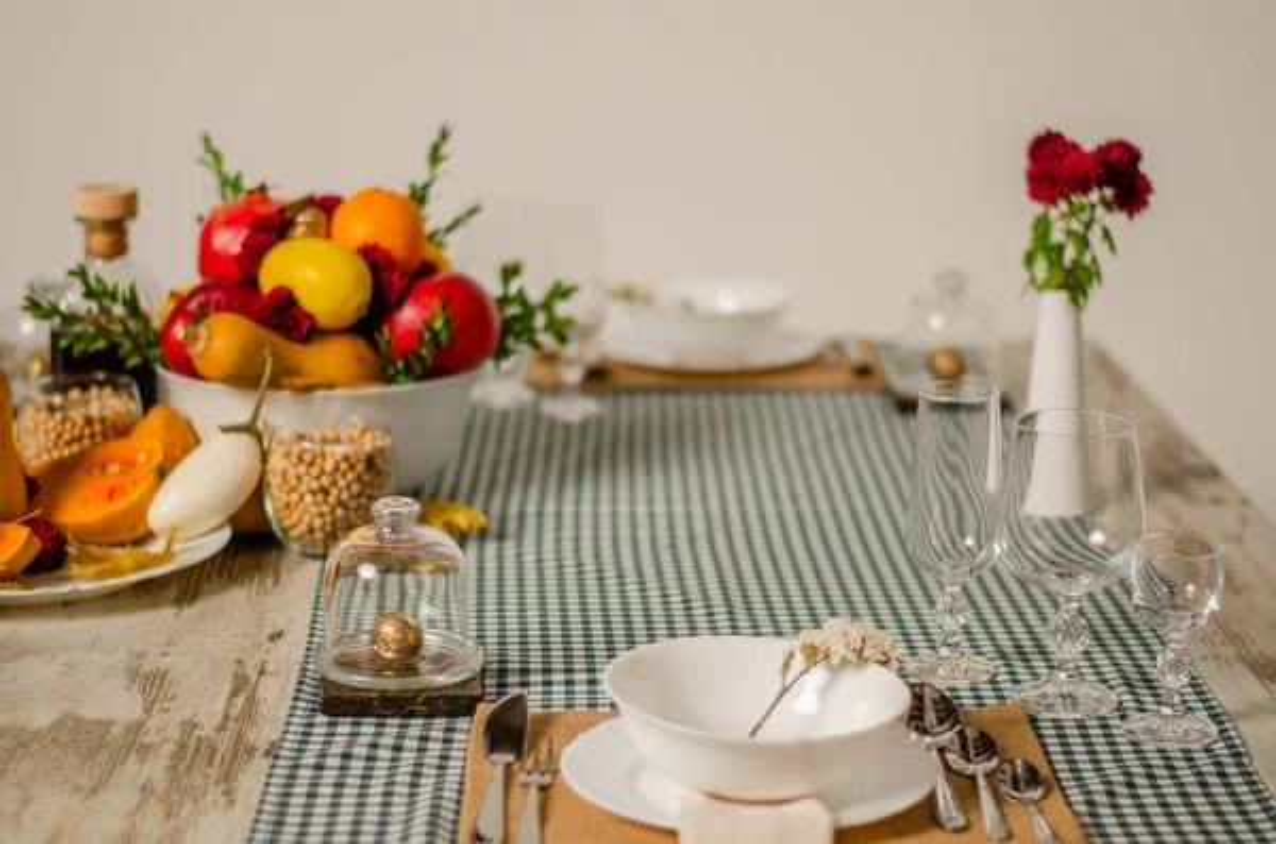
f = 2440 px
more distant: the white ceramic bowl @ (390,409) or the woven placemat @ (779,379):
woven placemat
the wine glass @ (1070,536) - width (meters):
0.1
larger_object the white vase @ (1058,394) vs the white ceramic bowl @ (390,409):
white ceramic bowl
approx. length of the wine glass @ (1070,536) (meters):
0.2
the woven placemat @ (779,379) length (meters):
0.4
